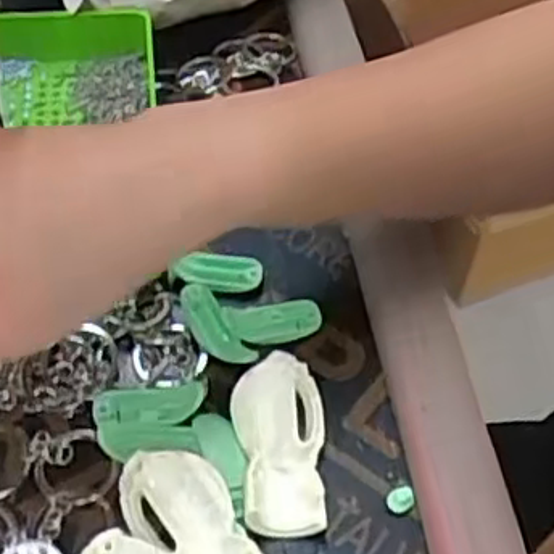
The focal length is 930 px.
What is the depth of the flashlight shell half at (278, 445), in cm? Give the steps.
Opposite edges: (275, 350), (294, 538)
Real size ≈ 6.9 cm
Apparent size = √((294 - 275)² + (538 - 350)²) = 189 px
Depth = focal length · real size / apparent size = 930 · 6.9 / 189 = 34.0 cm
